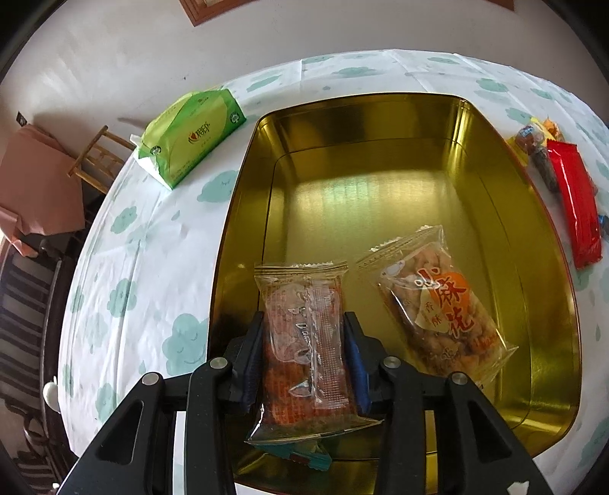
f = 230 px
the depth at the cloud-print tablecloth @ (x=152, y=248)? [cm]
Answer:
20.4 cm
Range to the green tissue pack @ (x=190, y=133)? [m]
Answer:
0.216 m
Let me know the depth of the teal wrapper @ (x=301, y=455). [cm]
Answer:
7.8 cm
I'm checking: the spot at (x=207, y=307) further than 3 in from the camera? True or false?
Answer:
true
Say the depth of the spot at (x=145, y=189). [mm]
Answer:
265 mm
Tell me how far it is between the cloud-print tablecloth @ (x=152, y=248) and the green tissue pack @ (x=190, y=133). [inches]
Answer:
5.2 in
